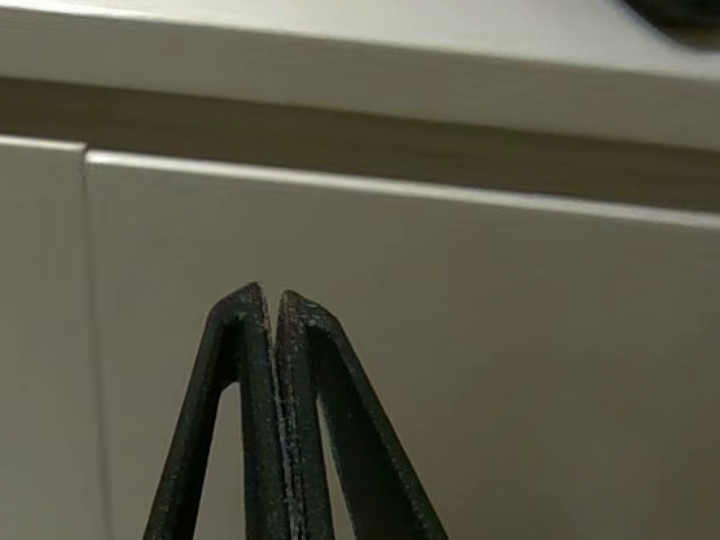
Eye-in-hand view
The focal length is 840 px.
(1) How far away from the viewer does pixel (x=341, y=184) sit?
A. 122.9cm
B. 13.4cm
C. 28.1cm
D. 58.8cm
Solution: C.
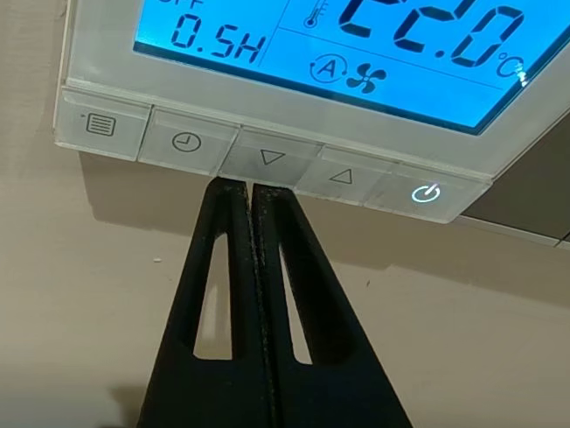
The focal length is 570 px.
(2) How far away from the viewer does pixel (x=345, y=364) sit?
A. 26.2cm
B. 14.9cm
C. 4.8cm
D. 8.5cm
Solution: D.
